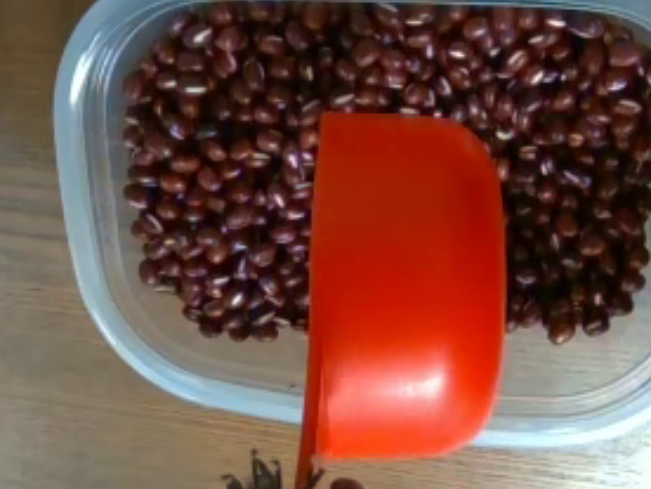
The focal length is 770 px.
point column 569, row 279 distance from viewpoint = 8.3 inches
sensor-to-point column 562, row 416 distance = 7.4 inches
point column 241, row 112 depth from viewpoint = 7.6 inches
point column 498, row 461 depth from viewpoint = 11.2 inches
point column 550, row 213 depth estimate = 8.1 inches
line length point column 498, row 461 to point column 569, row 279 = 4.0 inches
Euclidean point column 241, row 112–point column 562, row 416 = 4.3 inches
